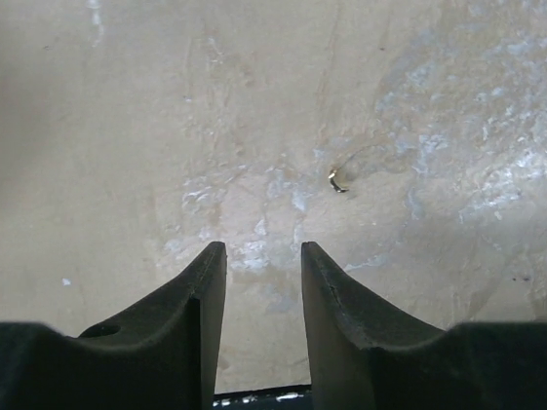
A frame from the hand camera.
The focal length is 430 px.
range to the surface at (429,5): 0.177 m
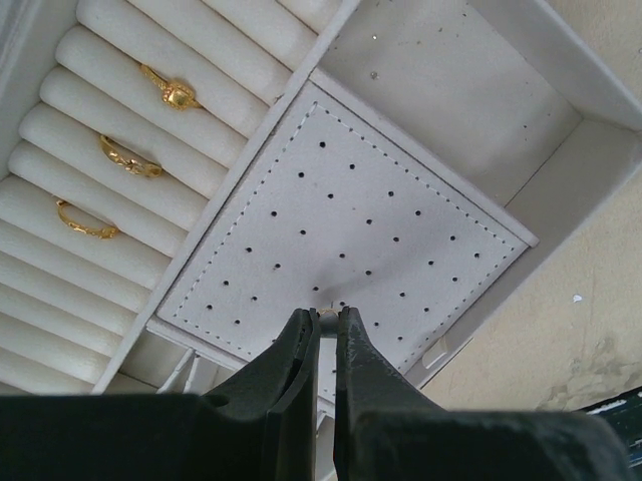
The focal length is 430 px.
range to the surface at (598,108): 0.144 m
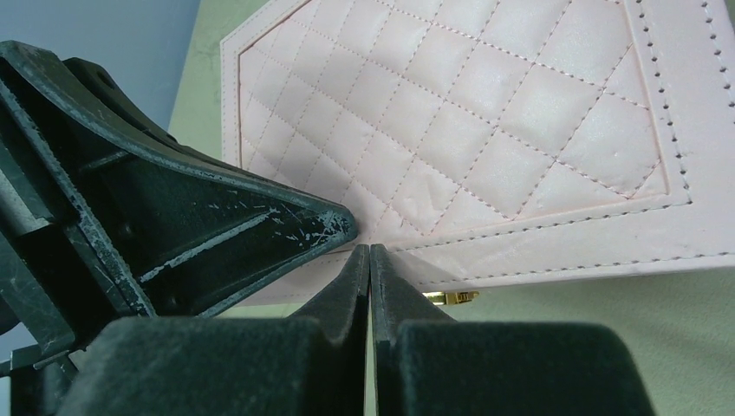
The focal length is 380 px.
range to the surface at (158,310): 0.128 m
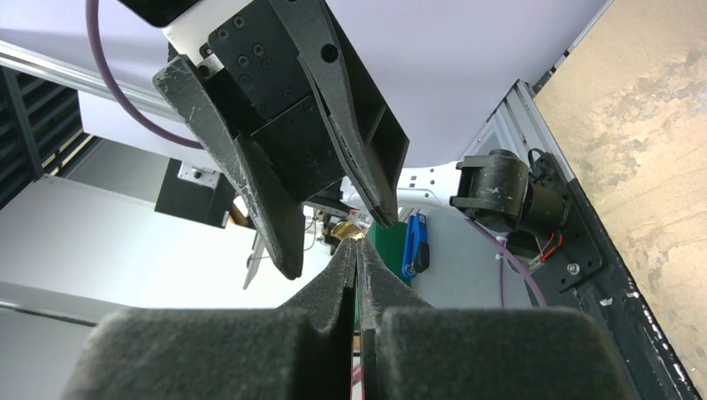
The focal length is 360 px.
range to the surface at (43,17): 0.599 m
